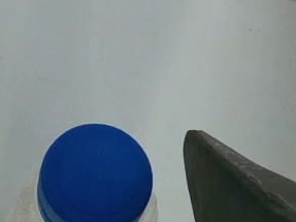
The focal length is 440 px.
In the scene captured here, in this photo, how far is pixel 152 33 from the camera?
1.415 feet

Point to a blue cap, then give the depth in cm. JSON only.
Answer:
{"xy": [95, 176], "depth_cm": 11.4}

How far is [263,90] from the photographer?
1.412 ft

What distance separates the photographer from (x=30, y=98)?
37.1cm

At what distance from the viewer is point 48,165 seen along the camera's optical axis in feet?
0.37

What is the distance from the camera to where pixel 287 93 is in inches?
17.11

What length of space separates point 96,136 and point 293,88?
0.35 metres

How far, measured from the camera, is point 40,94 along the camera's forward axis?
376 millimetres

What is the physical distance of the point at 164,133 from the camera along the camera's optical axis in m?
0.39

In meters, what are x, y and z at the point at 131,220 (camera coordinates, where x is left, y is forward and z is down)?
(0.005, 0.113, 0.027)

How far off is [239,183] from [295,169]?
1.032ft

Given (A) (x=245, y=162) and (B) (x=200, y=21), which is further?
(B) (x=200, y=21)

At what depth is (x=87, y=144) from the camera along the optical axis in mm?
117

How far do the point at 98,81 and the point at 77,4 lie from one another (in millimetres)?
88

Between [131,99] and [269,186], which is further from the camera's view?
[131,99]

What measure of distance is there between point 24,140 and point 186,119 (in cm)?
14.1

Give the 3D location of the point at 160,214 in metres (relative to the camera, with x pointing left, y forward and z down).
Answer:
(-0.008, 0.354, 0.080)

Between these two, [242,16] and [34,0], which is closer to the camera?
[34,0]
